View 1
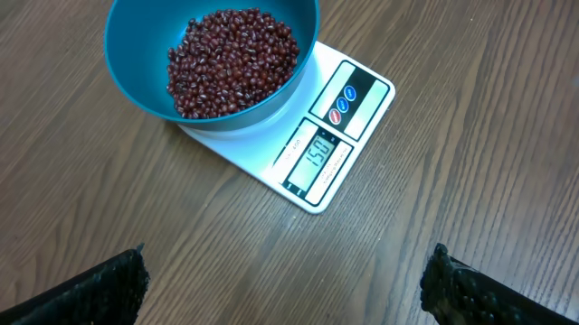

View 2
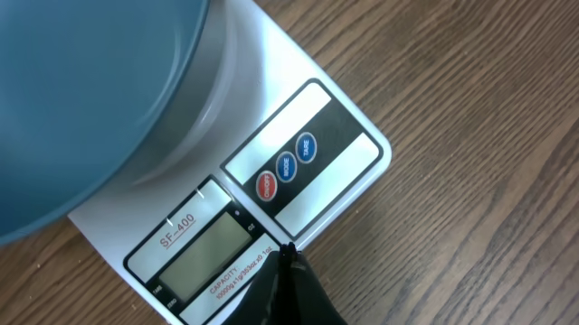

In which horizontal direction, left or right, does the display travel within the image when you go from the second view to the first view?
Right
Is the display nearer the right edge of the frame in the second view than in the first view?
No
